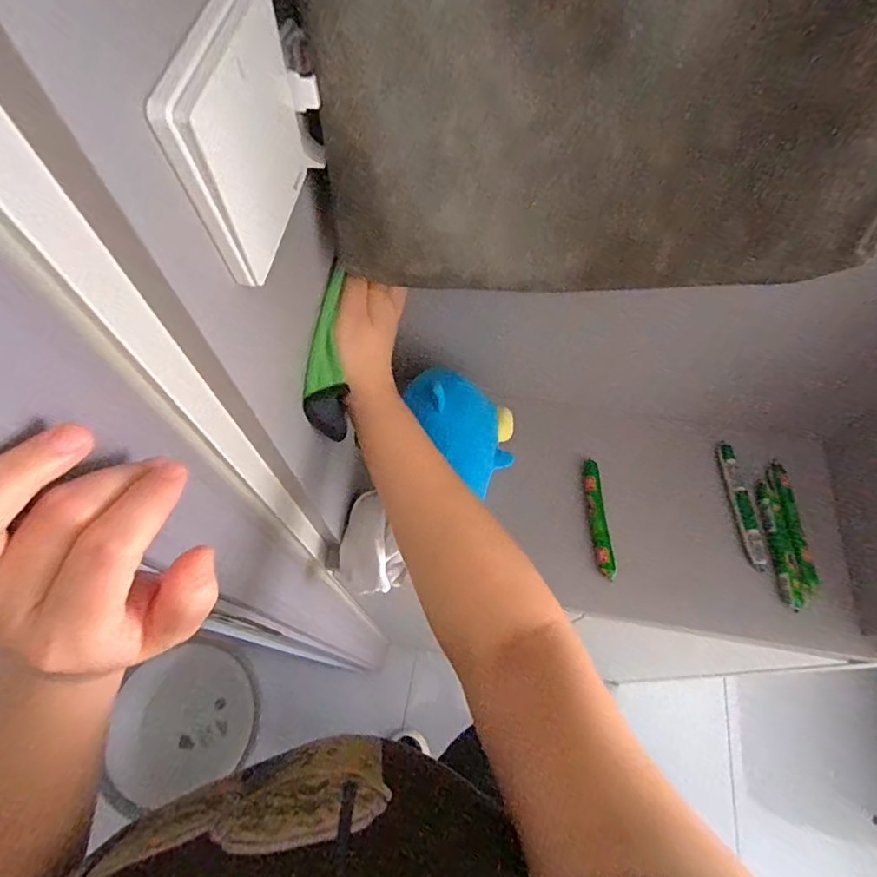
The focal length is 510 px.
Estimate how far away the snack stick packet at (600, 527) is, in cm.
56.9
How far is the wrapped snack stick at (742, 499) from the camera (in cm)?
58.2
